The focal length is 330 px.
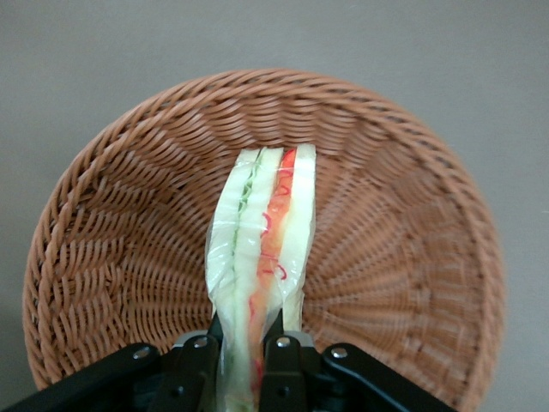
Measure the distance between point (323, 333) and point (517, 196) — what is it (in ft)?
0.597

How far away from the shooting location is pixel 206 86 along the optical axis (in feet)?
0.609

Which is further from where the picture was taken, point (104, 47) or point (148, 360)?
point (104, 47)

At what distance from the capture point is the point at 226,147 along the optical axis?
222 millimetres

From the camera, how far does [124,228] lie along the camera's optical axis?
0.229m

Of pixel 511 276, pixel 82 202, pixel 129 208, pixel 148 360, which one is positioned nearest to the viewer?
pixel 148 360

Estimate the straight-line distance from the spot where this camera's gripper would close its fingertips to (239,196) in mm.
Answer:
60

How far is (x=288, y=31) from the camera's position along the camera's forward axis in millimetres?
233

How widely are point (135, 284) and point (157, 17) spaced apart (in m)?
0.188

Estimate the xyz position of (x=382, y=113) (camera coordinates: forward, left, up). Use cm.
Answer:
(19.1, -6.1, 5.6)

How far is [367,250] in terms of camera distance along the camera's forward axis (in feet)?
0.790

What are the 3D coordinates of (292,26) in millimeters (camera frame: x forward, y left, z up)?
(233, -11, 130)

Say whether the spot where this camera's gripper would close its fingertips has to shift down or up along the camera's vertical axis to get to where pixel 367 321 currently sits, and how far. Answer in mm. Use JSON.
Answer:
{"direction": "down", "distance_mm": 30}

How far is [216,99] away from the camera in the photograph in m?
0.189

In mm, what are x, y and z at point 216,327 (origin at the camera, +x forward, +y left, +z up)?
(132, 24, -47)

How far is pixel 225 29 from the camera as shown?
23.2 centimetres

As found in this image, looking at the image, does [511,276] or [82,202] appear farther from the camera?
[511,276]

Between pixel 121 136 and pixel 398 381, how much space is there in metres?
0.180

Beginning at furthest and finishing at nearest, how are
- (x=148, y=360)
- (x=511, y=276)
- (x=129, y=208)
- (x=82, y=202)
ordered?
(x=511, y=276) → (x=129, y=208) → (x=82, y=202) → (x=148, y=360)

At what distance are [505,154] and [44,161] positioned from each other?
34.2 cm

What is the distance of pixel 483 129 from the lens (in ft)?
0.810

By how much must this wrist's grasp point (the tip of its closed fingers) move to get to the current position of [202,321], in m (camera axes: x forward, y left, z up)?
(0.079, 0.042, -0.028)

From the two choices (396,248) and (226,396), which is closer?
(226,396)

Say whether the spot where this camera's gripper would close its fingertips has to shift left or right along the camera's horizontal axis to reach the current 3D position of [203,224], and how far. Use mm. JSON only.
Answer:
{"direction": "left", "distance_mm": 39}

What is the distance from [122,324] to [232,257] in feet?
0.478

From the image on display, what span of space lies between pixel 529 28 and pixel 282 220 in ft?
0.778

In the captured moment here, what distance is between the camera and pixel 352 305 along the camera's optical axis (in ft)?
0.808
